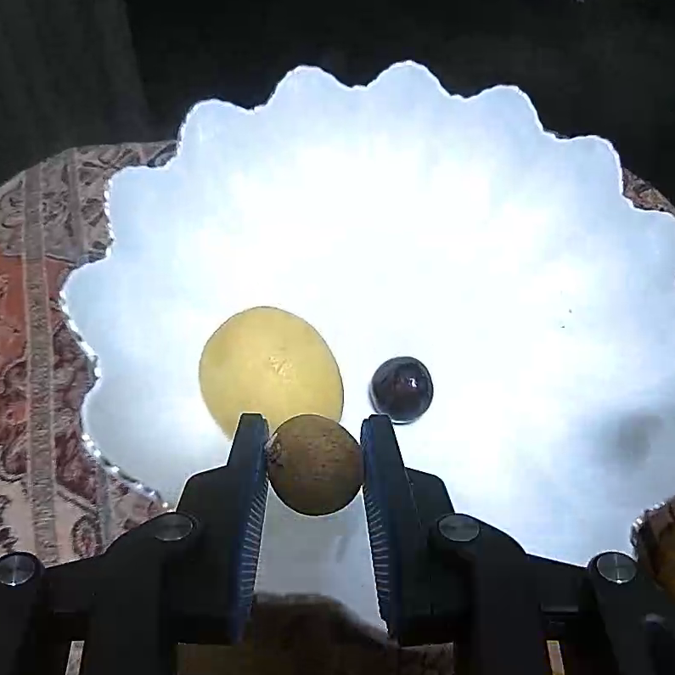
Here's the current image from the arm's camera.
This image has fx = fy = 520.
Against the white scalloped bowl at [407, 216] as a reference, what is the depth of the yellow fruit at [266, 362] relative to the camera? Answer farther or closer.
Closer
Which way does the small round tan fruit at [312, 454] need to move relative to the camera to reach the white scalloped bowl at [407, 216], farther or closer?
Farther
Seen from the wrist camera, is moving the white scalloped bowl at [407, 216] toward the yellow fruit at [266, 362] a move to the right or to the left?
Left
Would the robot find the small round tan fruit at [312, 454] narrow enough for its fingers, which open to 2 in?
Yes
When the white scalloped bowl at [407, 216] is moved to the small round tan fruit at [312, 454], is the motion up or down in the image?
Down
